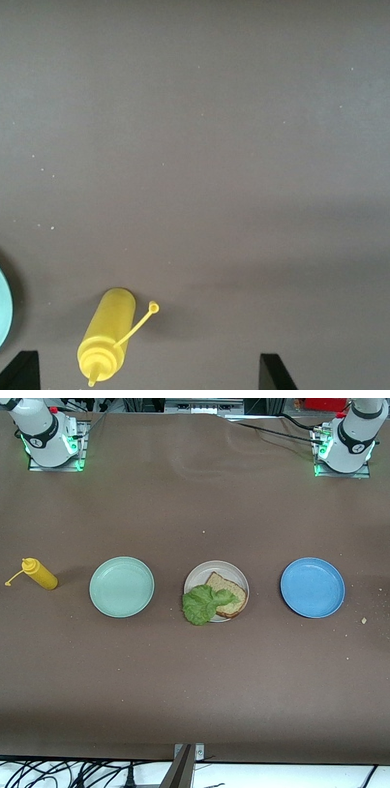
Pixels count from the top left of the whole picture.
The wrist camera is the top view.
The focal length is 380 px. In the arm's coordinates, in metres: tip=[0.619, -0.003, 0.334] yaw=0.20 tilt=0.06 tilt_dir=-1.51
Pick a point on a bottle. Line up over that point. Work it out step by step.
Bottle: at (108, 344)
Spot straight below the gripper: (168, 225)
Error right in the image ≈ -0.061 m
Error up in the image ≈ -0.099 m
Image right, in the arm's axes = (cos(yaw), sin(yaw)) = (cos(0.20), sin(0.20)) = (0.980, 0.199)
Image up, in the arm's axes = (-sin(yaw), cos(yaw)) = (-0.199, 0.980)
Move = error right * image right + error up * image up = -0.061 * (0.980, 0.199) + (-0.099) * (-0.199, 0.980) = (-0.040, -0.109) m
Target = tip + move = (0.619, -0.003) + (-0.040, -0.109) = (0.579, -0.112) m
Distance to move = sqrt((-0.040)^2 + (-0.109)^2) = 0.116 m
Lined up already (within 0.02 m)? 0.116 >= 0.02, so no
